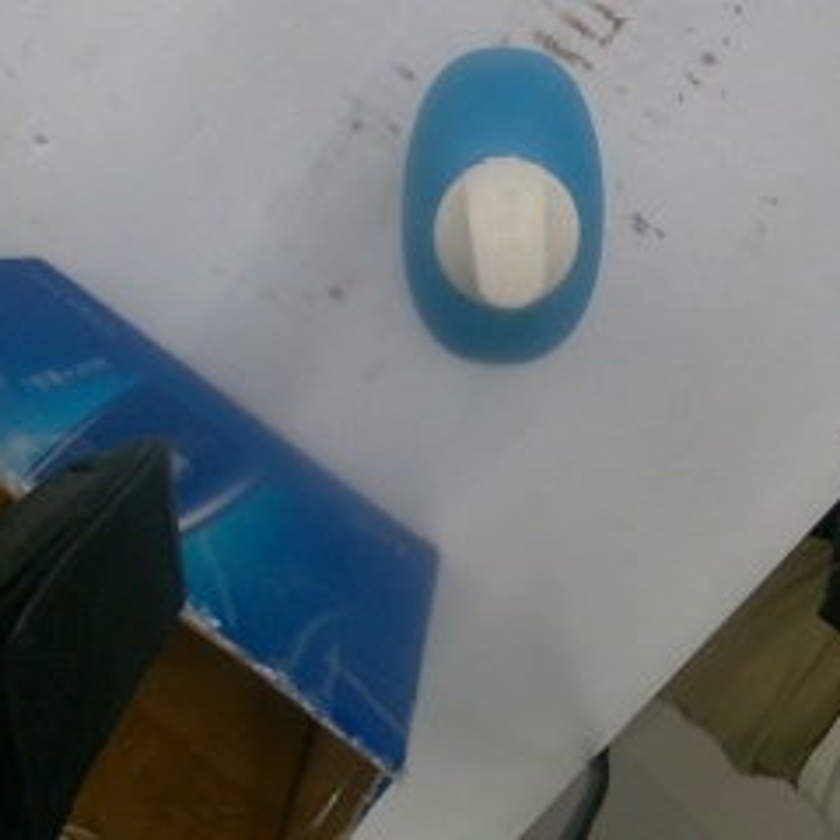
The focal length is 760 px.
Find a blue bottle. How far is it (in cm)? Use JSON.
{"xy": [502, 190], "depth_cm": 16.6}
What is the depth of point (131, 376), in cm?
32.5
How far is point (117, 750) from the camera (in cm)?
28.8
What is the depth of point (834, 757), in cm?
51.9
